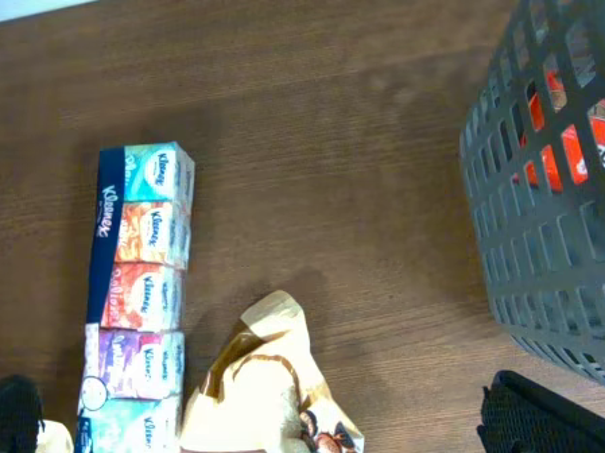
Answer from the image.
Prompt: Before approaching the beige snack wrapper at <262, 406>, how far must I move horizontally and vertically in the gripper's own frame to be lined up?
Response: Left: 0.9 centimeters; down: 20.2 centimeters.

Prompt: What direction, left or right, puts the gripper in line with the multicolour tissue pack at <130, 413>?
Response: Left.

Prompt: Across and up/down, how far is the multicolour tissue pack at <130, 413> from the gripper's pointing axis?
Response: Left: 11.2 centimeters; down: 19.7 centimeters.

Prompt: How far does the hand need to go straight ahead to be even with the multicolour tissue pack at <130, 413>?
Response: 17.7 centimeters.

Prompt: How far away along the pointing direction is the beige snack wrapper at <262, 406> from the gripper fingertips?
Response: 18.9 centimeters.

